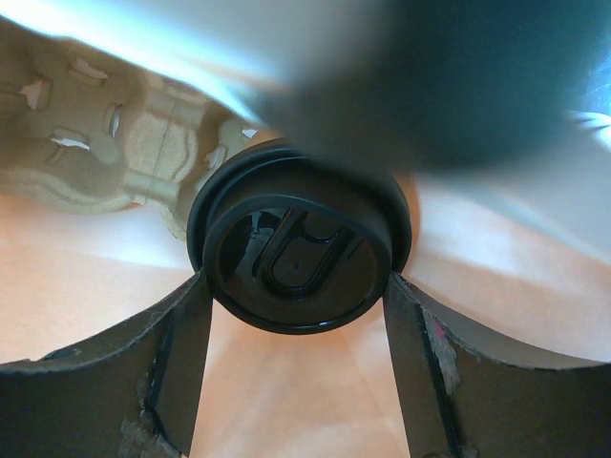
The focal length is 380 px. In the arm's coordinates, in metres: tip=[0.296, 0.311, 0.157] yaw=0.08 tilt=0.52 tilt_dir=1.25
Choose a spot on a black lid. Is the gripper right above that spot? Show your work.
Black lid: at (298, 243)
Where the gripper would land: (299, 282)
Gap right in the picture ≈ -0.002 m
Gap up in the picture ≈ 0.018 m
Picture right, in the arm's axes = (cos(yaw), sin(yaw)) = (cos(0.08), sin(0.08)) = (0.997, 0.080)
Picture up, in the arm's axes = (-sin(yaw), cos(yaw)) = (-0.080, 0.997)
Move = gap right × picture right + gap up × picture up = -0.002 × (0.997, 0.080) + 0.018 × (-0.080, 0.997) = (-0.003, 0.018) m
Goal = tip + move = (0.296, 0.311) + (-0.003, 0.018) = (0.293, 0.329) m
Length of the move = √((-0.003)² + 0.018²) = 0.018 m
Lined up (within 0.02 m)? 0.018 < 0.02, so yes
